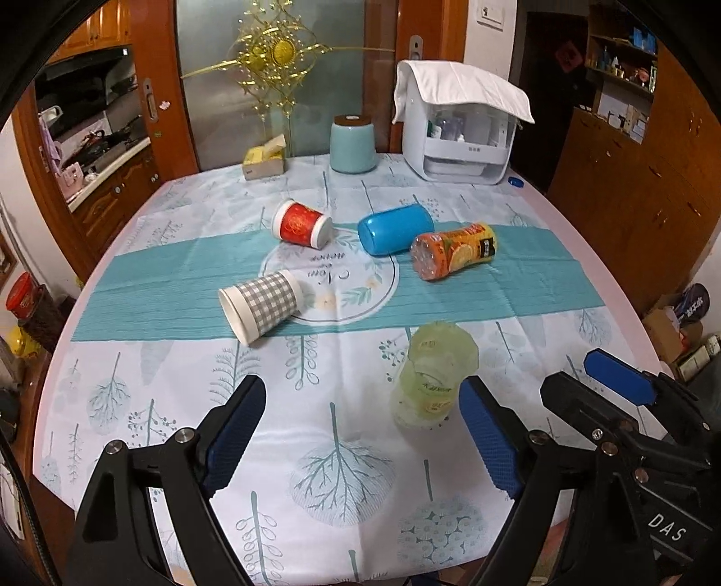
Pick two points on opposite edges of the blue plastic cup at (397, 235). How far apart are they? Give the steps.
Physical size ~ 6.5 cm
Edges: (391, 209), (401, 251)
Apparent size = sqrt((401 - 391)**2 + (251 - 209)**2) = 43 px
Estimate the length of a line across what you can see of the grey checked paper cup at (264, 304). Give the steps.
Physical size ~ 5.8 cm
Edges: (253, 279), (274, 326)
Apparent size = sqrt((274 - 253)**2 + (326 - 279)**2) = 51 px
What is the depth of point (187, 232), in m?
0.467
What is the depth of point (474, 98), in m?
0.408
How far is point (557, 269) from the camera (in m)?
0.419
